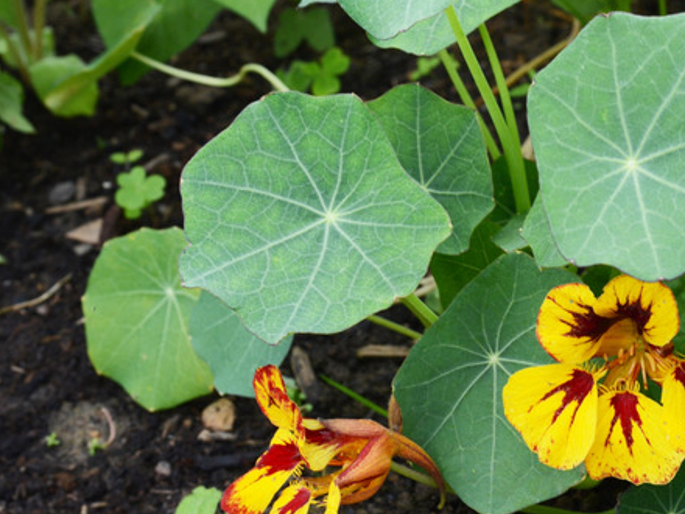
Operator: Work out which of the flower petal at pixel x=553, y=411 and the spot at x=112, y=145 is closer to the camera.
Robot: flower petal at pixel x=553, y=411
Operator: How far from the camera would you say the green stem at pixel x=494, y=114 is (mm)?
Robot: 470
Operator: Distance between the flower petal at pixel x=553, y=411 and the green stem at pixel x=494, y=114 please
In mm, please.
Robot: 97
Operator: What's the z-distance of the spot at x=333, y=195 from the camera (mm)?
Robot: 446
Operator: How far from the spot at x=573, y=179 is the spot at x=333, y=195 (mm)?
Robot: 74
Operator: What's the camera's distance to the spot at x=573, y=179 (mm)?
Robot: 412
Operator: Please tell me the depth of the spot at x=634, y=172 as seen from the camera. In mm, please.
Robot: 414
